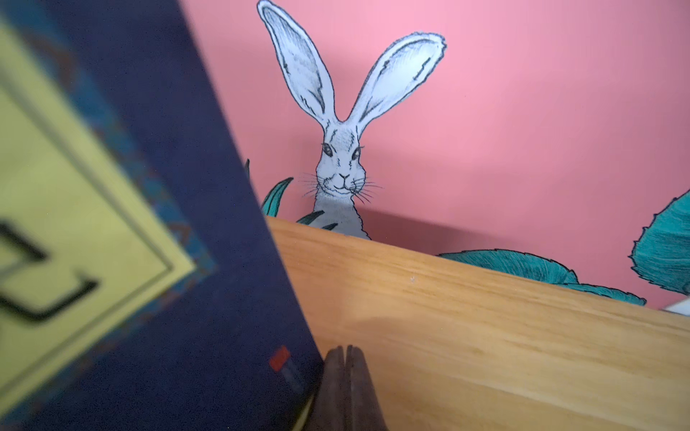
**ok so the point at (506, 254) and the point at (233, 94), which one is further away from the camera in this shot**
point at (506, 254)

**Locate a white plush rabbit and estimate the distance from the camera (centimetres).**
no white plush rabbit visible

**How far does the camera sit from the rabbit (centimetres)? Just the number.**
30.2

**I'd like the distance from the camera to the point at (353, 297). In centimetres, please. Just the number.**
12.1

